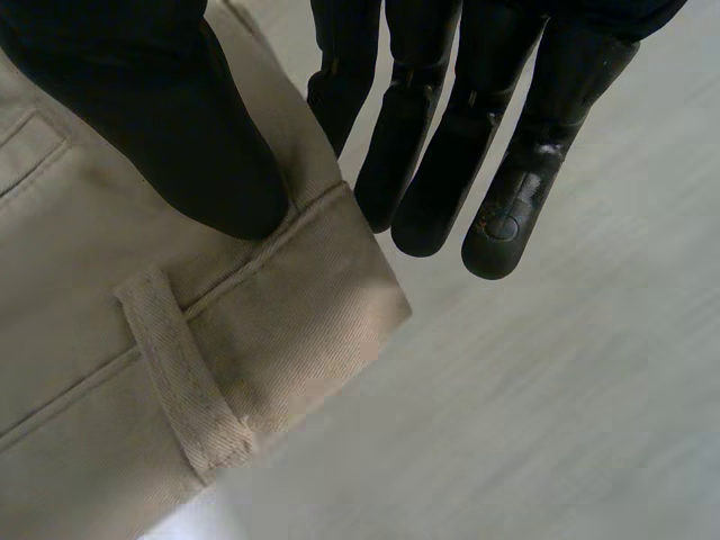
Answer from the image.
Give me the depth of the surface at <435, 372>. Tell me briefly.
Maybe 515 mm.
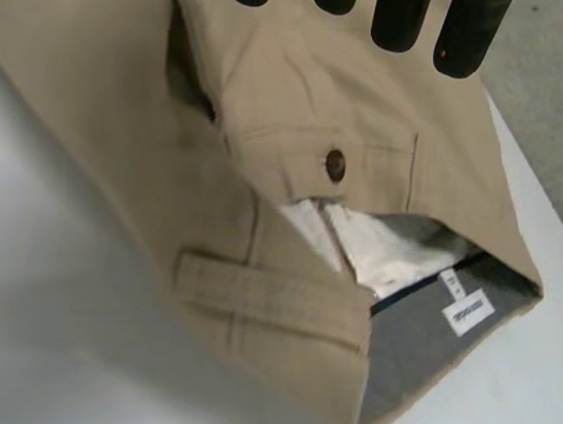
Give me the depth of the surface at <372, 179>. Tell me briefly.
Maybe 334 mm.
